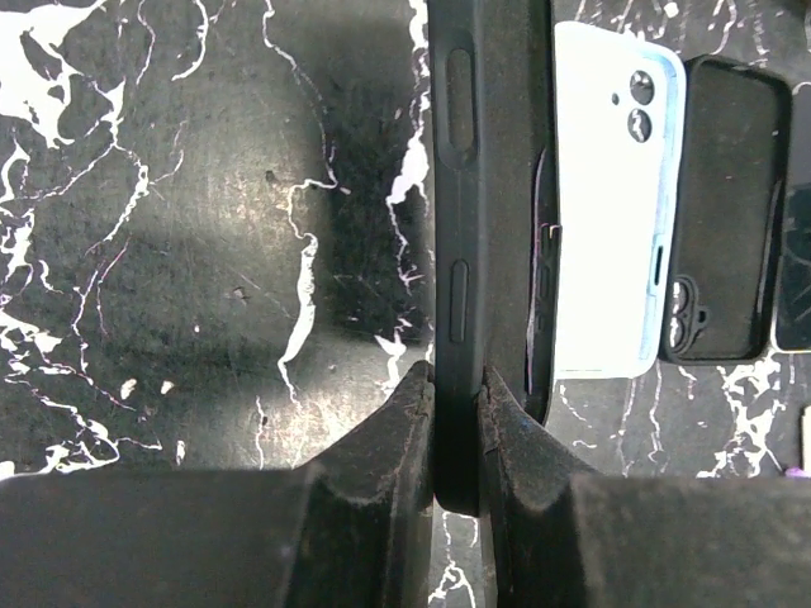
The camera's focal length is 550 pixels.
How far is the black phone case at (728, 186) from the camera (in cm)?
28.1
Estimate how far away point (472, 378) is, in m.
0.125
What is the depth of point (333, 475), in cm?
7.4
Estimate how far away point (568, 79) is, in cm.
23.8
